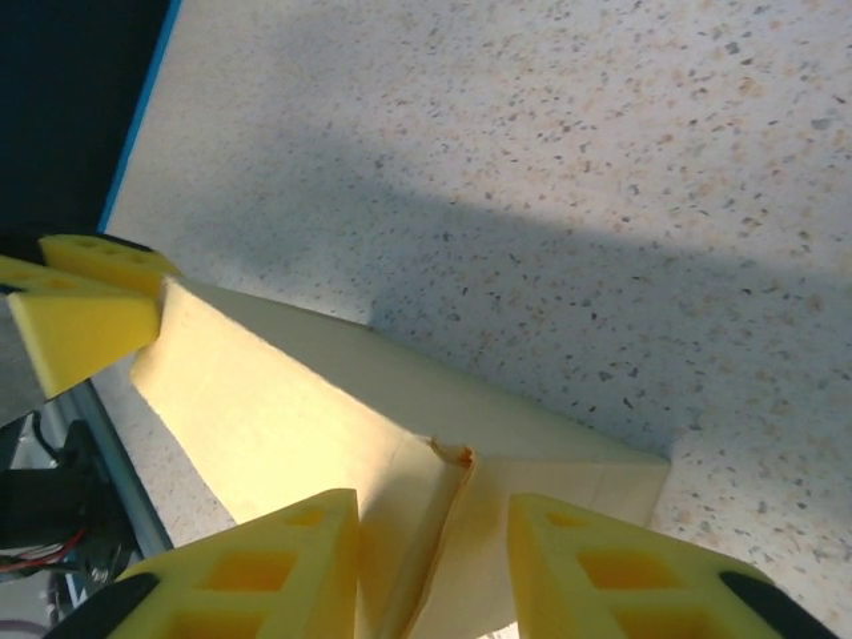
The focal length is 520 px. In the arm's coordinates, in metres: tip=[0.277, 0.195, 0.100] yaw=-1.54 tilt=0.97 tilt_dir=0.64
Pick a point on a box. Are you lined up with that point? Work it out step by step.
Box: at (294, 398)
Spot straight below the gripper: (435, 518)
Error right in the image: about -0.034 m
Error up in the image: about 0.024 m
Image right, in the arm's axes = (cos(yaw), sin(yaw)) = (cos(-1.54), sin(-1.54)) = (0.031, -1.000)
Image up, in the arm's axes = (-sin(yaw), cos(yaw)) = (1.000, 0.031)
Move = error right * image right + error up * image up = -0.034 * (0.031, -1.000) + 0.024 * (1.000, 0.031) = (0.023, 0.035) m
Goal = tip + move = (0.277, 0.195) + (0.023, 0.035) = (0.300, 0.230) m
Length of the move = sqrt(0.023^2 + 0.035^2) = 0.042 m
Lined up (within 0.02 m)? 0.042 >= 0.02, so no
